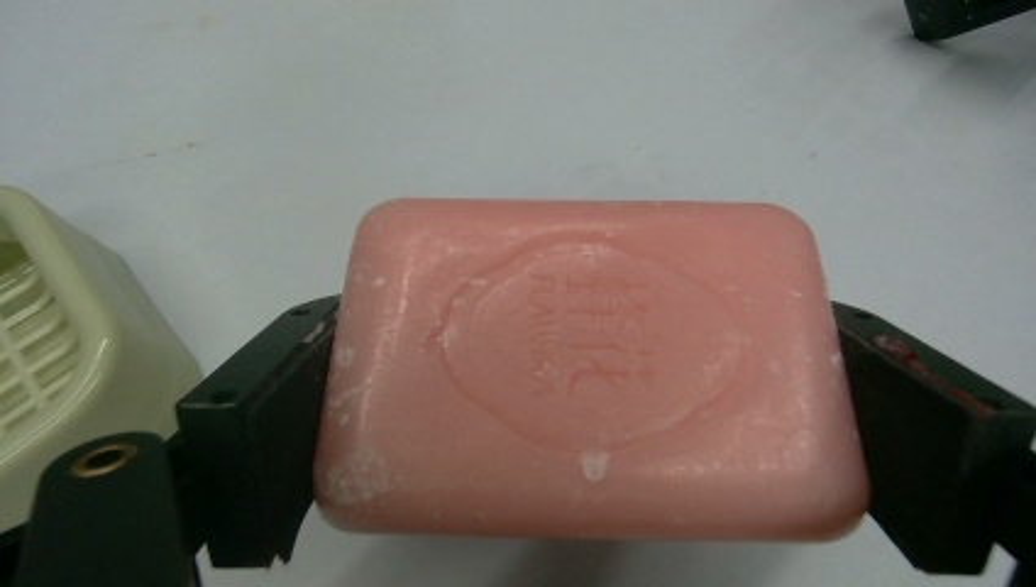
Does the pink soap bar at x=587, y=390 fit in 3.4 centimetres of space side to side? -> no
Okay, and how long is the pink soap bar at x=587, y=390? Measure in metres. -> 0.07 metres
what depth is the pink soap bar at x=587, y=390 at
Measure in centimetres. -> 7 centimetres
